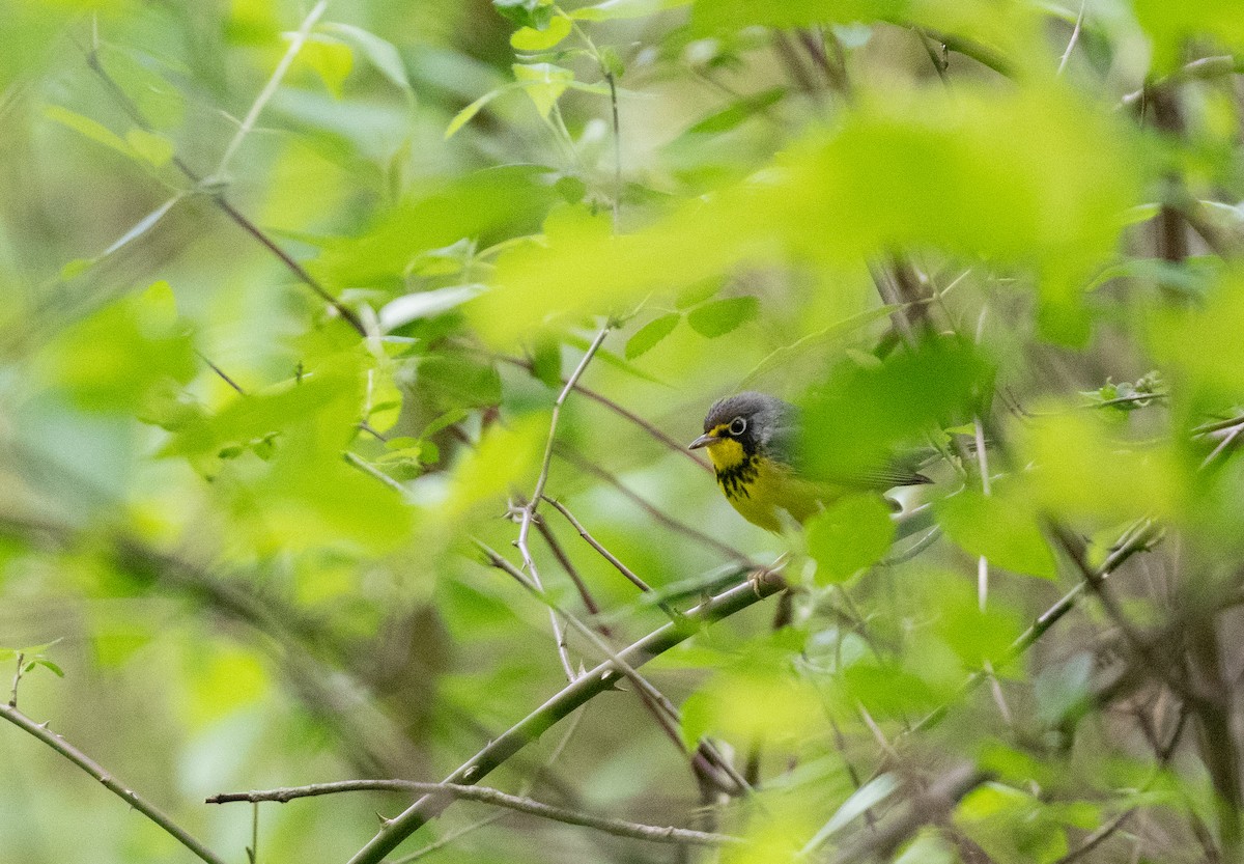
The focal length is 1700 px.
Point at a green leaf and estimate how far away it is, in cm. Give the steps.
Pixel: (441, 224)
Edges: (316, 269), (547, 182)
Span in pixels = √((547 − 316)² + (269 − 182)²) = 247 px
Real span ≈ 9.6 cm
Depth = focal length × real span ÷ span in pixels = 1700 × 9.6 ÷ 247 = 66.1 cm
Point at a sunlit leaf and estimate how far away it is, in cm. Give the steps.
Pixel: (889, 406)
Edges: (802, 451), (982, 359)
Span in pixels = √((982 − 802)² + (451 − 359)²) = 202 px
Real span ≈ 7.8 cm
Depth = focal length × real span ÷ span in pixels = 1700 × 7.8 ÷ 202 = 65.6 cm
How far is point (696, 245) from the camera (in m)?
0.616
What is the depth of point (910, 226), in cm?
62.4
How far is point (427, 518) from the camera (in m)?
0.705
